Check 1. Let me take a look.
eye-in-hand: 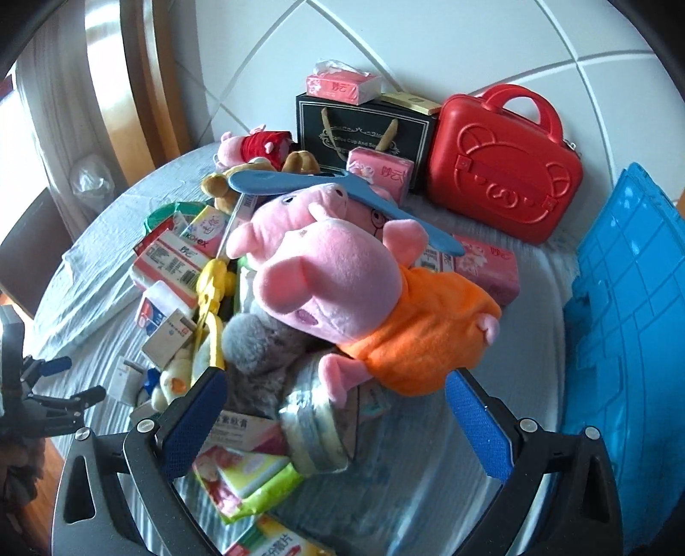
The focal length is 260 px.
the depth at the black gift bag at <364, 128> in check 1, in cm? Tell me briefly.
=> 44cm, roughly.
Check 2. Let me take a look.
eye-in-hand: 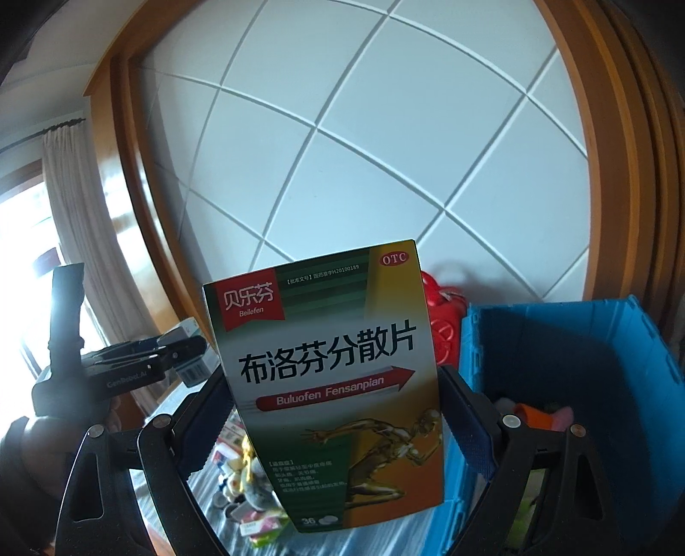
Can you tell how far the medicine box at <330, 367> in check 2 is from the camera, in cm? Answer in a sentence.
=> The medicine box at <330, 367> in check 2 sits about 9cm away.
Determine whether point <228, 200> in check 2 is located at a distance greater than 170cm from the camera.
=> no
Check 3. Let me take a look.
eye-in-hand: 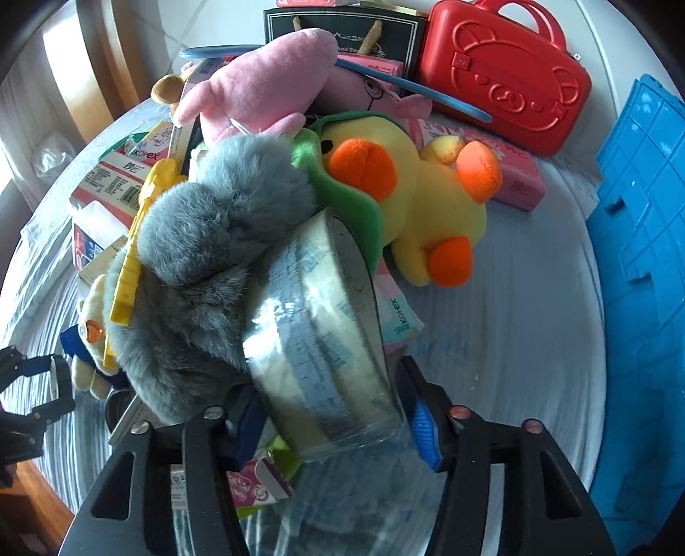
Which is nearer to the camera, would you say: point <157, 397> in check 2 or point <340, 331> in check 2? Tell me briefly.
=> Going with point <340, 331> in check 2.
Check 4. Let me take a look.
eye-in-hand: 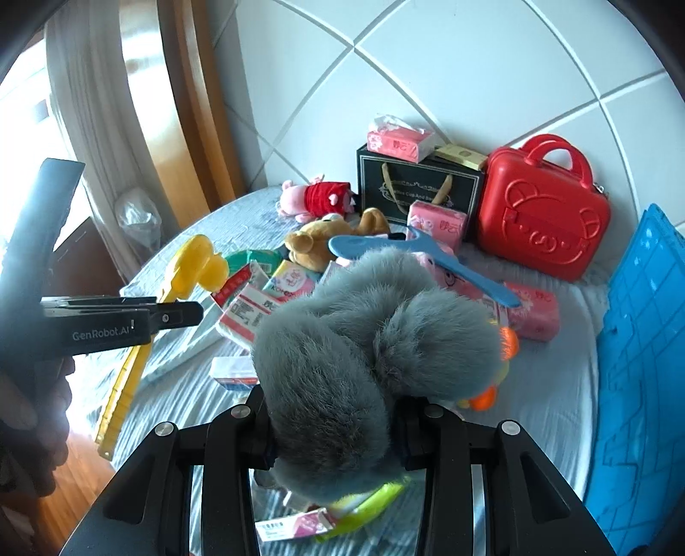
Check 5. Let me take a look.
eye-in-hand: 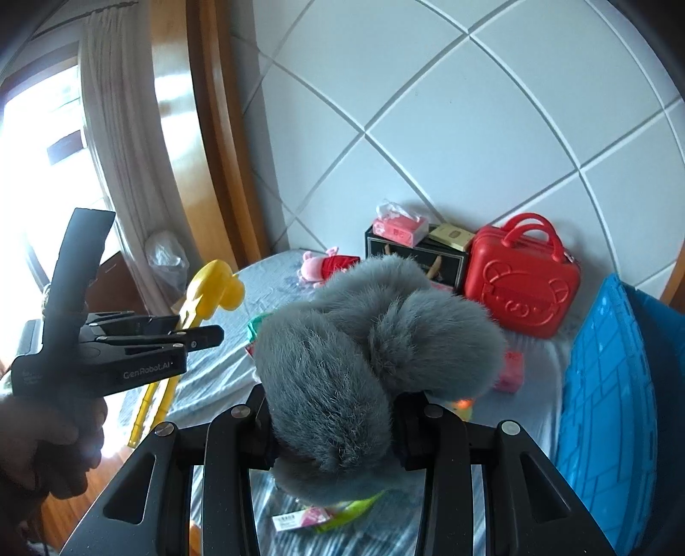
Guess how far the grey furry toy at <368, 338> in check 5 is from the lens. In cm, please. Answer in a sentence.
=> The depth is 9cm.
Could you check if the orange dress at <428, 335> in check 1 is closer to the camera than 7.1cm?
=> no
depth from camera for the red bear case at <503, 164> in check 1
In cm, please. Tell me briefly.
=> 35cm from the camera.
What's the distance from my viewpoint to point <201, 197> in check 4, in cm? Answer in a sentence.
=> It's about 83cm away.
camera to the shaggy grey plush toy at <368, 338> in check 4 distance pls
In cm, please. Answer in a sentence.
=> The shaggy grey plush toy at <368, 338> in check 4 sits about 9cm away.
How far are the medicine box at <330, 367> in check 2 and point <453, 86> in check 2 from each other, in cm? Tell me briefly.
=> ~72cm
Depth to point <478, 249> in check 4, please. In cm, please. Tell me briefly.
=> Close to 54cm.
